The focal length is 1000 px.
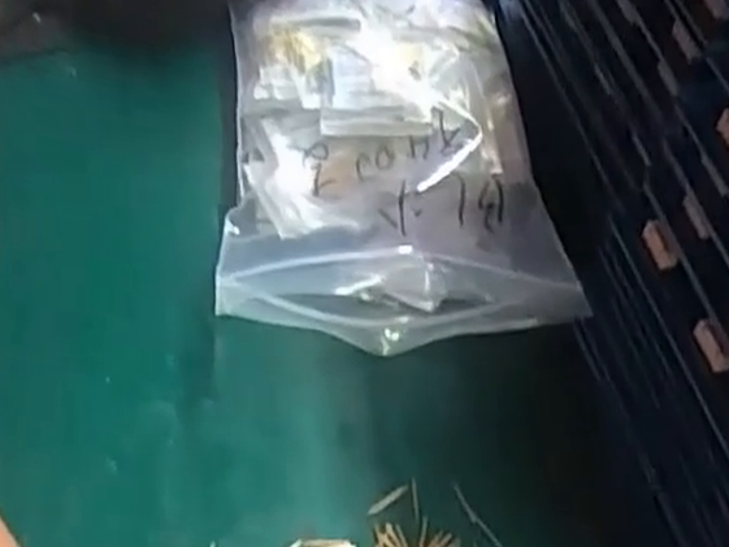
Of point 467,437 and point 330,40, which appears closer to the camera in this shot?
point 467,437

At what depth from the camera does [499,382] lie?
0.38m

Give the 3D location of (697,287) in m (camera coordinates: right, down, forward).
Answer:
(0.107, 0.005, 0.322)

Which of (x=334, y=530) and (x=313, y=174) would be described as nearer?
(x=334, y=530)

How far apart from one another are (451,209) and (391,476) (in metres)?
0.11

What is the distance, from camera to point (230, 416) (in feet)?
1.24

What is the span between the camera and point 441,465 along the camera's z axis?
370 millimetres

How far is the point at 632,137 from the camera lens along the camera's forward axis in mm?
393

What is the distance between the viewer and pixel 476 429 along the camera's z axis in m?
0.38

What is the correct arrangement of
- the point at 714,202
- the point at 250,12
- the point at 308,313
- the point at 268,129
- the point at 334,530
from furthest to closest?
the point at 250,12 → the point at 268,129 → the point at 308,313 → the point at 334,530 → the point at 714,202

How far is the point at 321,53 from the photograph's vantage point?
1.505 feet

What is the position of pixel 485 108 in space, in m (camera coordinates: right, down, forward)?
(0.054, -0.073, 0.444)

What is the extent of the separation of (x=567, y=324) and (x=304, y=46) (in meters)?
0.18

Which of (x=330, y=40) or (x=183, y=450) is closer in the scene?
(x=183, y=450)

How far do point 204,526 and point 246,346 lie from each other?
0.07 meters

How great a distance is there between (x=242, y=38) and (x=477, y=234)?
0.18 meters

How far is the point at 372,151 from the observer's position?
1.372 ft

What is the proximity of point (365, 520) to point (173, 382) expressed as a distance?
95 millimetres

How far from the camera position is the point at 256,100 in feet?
1.52

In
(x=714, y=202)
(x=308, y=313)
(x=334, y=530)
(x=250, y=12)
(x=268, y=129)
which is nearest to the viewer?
(x=714, y=202)

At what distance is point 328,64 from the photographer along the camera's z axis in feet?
1.49

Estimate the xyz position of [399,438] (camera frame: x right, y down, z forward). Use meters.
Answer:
(0.013, 0.061, 0.374)

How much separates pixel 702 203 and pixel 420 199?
0.12m
